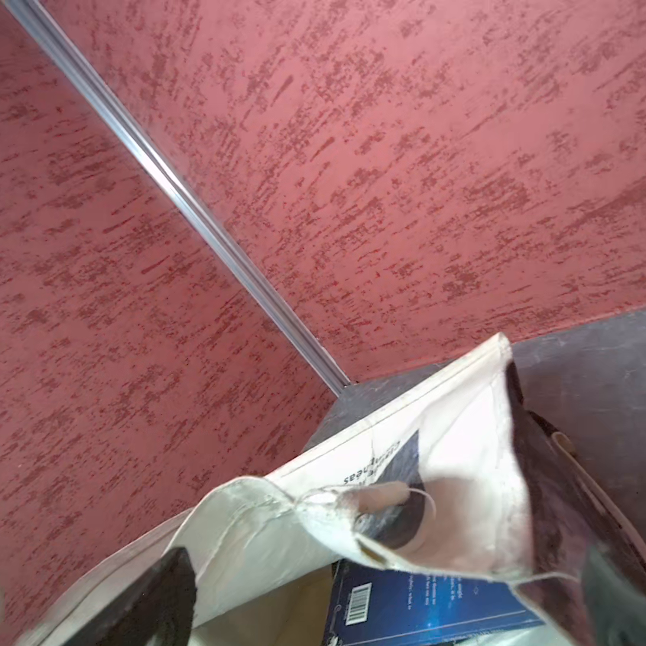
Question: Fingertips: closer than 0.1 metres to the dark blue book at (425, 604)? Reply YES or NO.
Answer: NO

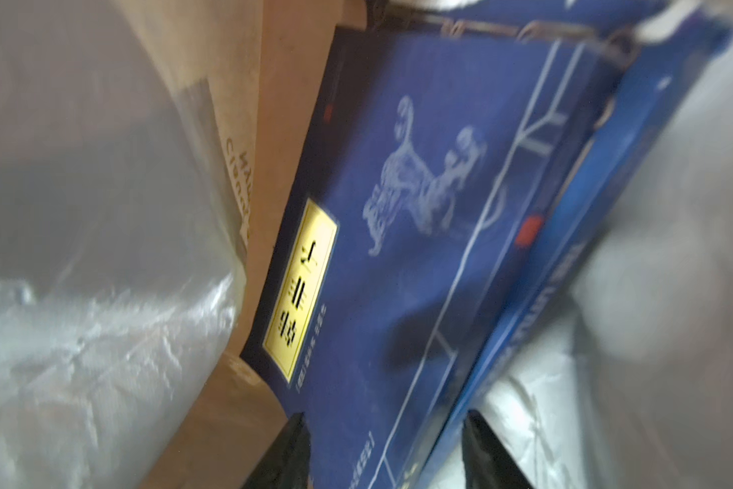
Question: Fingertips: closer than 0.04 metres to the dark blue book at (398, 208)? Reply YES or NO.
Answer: NO

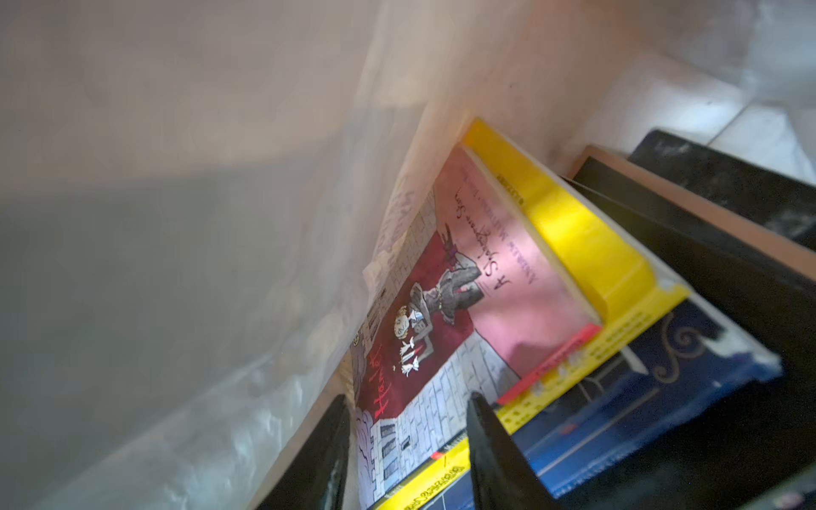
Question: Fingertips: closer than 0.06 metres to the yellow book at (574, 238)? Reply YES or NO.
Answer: NO

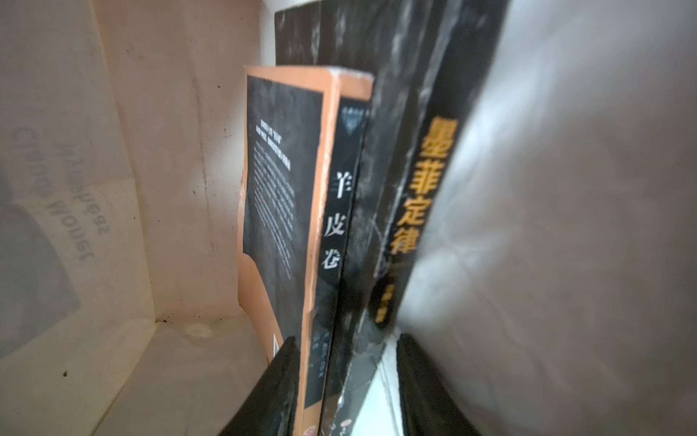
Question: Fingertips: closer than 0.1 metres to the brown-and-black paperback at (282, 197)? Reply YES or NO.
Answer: YES

